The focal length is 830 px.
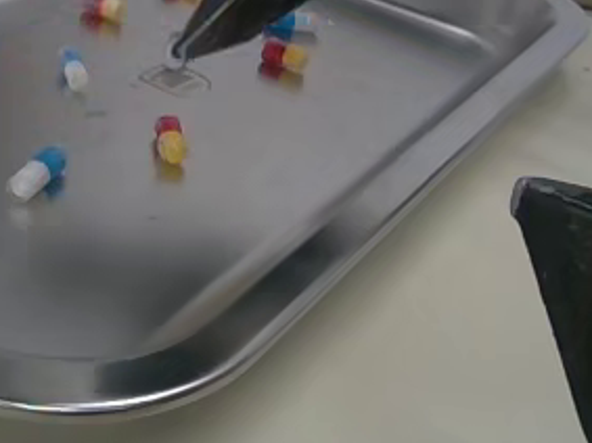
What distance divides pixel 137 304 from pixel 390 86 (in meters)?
0.151

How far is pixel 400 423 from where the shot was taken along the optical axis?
17.2 centimetres

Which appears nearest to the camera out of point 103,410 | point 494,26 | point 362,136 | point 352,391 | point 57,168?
point 103,410

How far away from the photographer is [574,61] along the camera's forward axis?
0.343 m

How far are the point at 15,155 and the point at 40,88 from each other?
4.2 centimetres

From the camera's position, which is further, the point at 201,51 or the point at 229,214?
the point at 229,214

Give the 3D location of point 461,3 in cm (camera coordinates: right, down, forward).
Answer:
(6.9, -9.2, 35.1)

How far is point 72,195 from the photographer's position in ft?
0.700

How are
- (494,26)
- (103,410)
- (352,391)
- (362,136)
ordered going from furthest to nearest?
(494,26)
(362,136)
(352,391)
(103,410)

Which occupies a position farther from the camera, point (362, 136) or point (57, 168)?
point (362, 136)

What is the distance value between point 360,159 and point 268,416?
109 mm

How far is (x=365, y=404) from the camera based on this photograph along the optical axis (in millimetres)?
174

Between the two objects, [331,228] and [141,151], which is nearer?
[331,228]

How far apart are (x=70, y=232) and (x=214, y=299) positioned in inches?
1.61

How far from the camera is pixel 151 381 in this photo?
14.1cm

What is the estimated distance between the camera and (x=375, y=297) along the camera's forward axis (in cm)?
20.1

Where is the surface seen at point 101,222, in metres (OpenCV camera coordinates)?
(-0.049, 0.001, 0.207)

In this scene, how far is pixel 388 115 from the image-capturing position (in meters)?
0.282

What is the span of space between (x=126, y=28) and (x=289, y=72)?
0.065m

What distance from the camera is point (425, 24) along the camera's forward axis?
353 mm

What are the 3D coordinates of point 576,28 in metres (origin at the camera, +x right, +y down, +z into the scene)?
(0.102, -0.071, 0.314)

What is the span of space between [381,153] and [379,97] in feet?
0.136

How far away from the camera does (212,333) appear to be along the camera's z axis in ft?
0.504
